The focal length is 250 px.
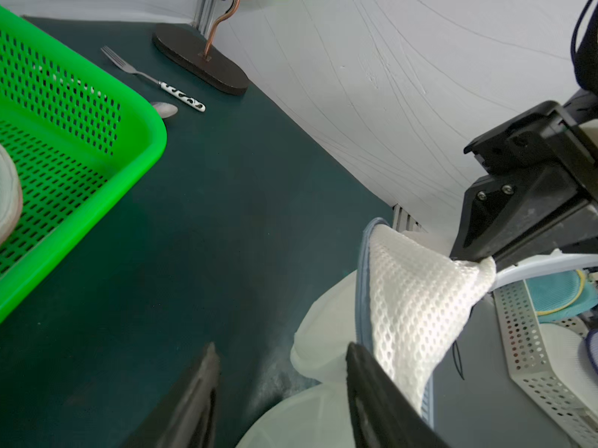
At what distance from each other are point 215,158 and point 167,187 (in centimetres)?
10.9

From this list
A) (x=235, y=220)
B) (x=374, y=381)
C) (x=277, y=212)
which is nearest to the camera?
(x=374, y=381)

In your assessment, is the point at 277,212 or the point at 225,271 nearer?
the point at 225,271

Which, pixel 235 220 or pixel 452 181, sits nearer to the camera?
pixel 235 220

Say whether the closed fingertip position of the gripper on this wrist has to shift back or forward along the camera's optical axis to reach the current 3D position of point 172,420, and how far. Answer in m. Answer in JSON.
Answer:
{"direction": "back", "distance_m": 0.035}

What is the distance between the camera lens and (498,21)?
1.563 ft

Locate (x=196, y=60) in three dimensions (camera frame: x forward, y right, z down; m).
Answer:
(0.521, -0.222, -0.331)

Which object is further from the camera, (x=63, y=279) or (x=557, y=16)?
(x=557, y=16)

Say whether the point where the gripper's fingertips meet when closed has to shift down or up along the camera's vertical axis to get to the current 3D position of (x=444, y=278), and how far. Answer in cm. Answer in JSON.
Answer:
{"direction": "up", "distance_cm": 2.1}

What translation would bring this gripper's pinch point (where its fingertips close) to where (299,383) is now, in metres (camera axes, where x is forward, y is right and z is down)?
(0.211, 0.006, 0.131)

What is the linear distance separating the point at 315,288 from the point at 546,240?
0.916 ft

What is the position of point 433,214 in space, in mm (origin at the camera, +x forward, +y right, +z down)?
(707, 362, -25)

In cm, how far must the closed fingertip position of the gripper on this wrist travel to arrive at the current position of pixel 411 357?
6.2

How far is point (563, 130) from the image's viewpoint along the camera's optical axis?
0.16m

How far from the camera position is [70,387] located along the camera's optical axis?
19.7 centimetres

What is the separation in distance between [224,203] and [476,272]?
12.79 inches

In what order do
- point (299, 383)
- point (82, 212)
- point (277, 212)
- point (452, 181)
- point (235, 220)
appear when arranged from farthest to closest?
point (452, 181) > point (277, 212) > point (235, 220) > point (299, 383) > point (82, 212)

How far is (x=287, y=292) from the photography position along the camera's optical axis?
365 mm

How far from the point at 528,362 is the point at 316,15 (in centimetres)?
84.0

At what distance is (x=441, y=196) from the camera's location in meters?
0.67

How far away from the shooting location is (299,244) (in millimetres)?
428

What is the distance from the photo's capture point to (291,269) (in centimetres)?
39.0

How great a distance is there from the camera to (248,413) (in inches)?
10.29

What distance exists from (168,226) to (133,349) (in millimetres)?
136

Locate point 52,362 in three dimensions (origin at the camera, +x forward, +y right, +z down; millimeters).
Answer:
(197, -203, 107)

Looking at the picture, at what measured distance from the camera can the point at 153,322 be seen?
25.2 centimetres

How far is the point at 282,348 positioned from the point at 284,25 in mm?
673
